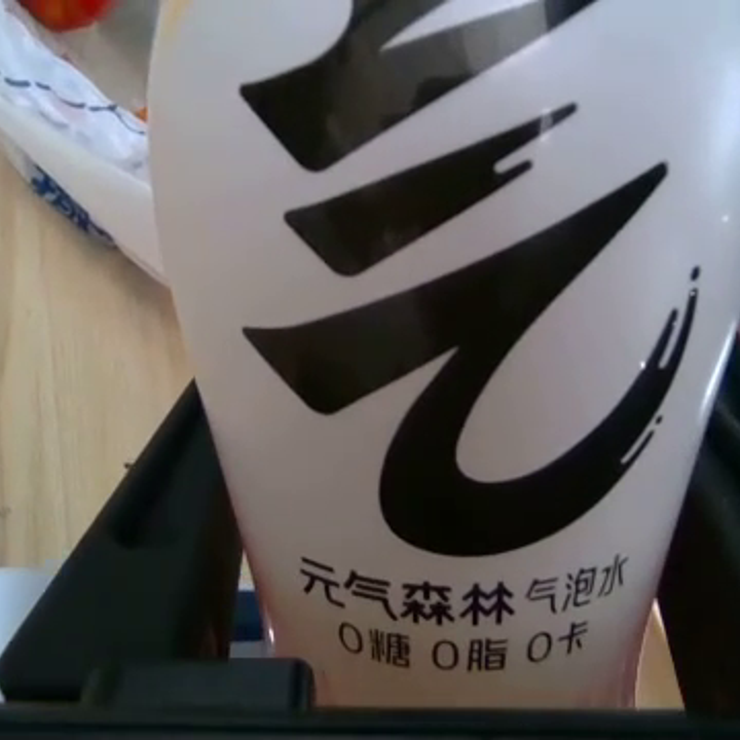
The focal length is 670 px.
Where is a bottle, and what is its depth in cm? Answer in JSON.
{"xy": [461, 175], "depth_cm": 5.6}
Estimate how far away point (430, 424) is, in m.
0.066
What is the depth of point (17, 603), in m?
0.102
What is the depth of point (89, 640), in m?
0.067
